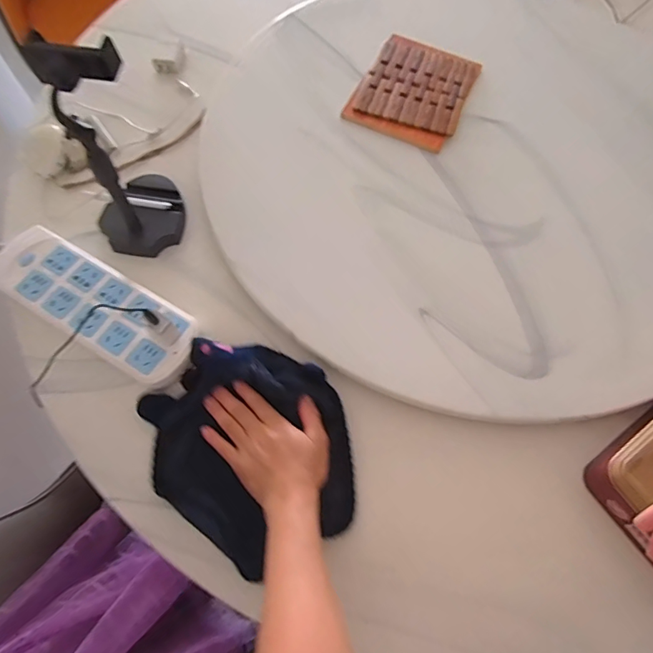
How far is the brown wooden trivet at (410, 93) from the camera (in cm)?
68.1
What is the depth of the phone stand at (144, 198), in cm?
50.0
